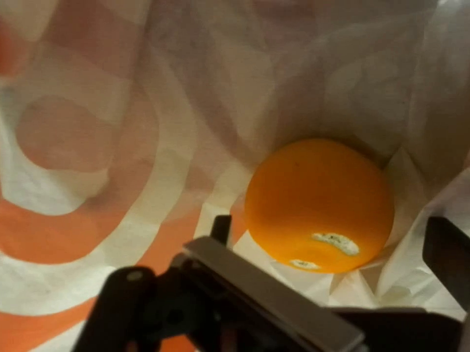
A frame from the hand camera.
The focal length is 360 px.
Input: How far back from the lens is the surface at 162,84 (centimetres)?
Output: 15.6 cm
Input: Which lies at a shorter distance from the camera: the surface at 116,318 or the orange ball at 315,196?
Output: The surface at 116,318
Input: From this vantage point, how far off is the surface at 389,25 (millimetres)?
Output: 128 mm
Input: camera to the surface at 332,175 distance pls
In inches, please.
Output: 5.5 in
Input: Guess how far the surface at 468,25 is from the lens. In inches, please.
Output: 4.7 in
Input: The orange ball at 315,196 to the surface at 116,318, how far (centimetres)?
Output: 8.3 cm
